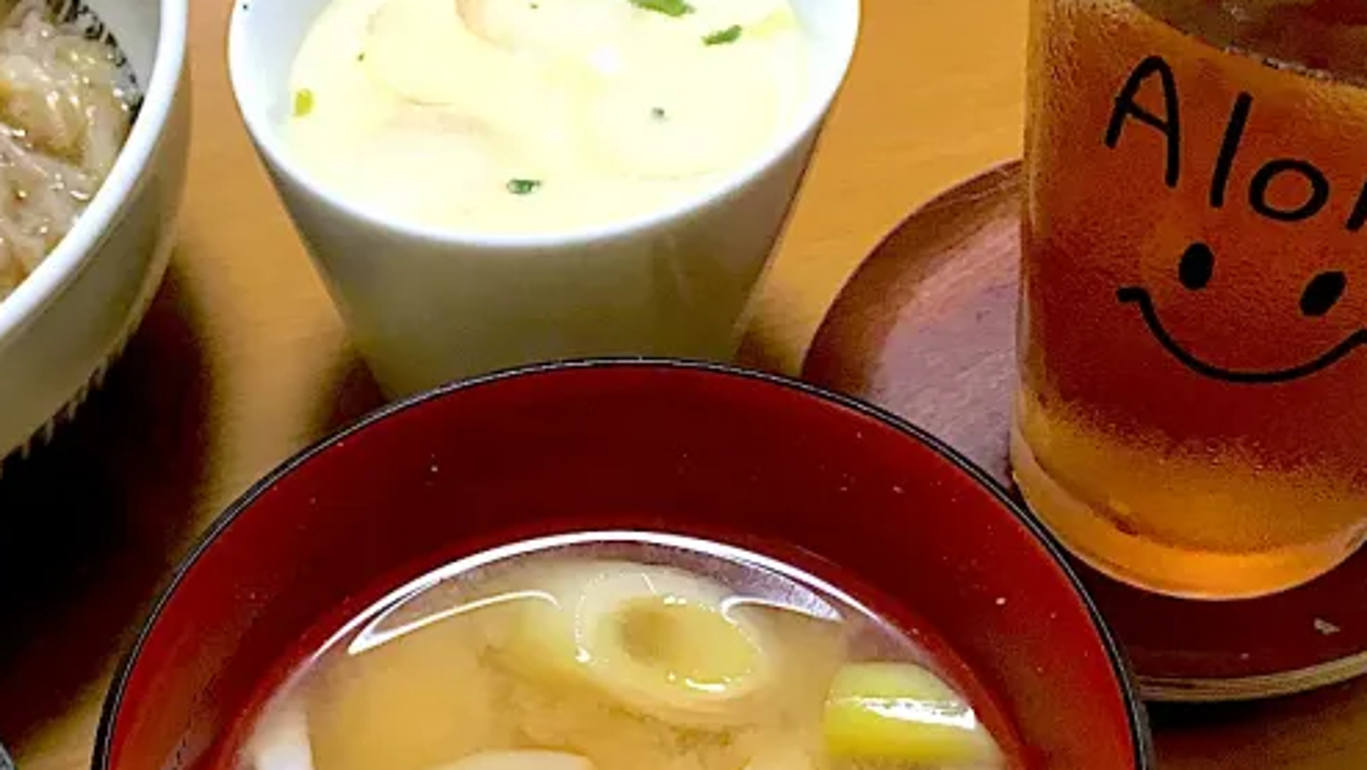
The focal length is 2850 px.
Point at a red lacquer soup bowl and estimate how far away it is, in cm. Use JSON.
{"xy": [682, 494], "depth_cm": 33.1}
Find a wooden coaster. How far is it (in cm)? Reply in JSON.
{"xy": [1169, 641], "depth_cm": 33.6}
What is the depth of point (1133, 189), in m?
0.304
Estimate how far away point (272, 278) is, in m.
0.403
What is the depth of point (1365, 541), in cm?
34.0
